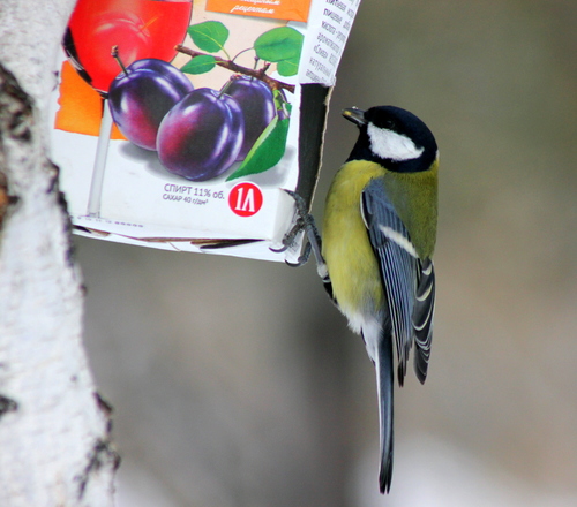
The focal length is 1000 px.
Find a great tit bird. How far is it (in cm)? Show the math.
Position in the image: (384, 248)
Edge pixels: (381, 106), (388, 490)
Apparent size = √((388 − 381)² + (490 − 106)²) = 384 px
True size ≈ 13.2 cm
Depth = focal length × true size / apparent size = 1000 × 13.2 / 384 = 34.4 cm
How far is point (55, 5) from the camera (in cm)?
24.8
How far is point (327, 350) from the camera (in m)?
0.455
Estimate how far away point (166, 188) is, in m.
0.286
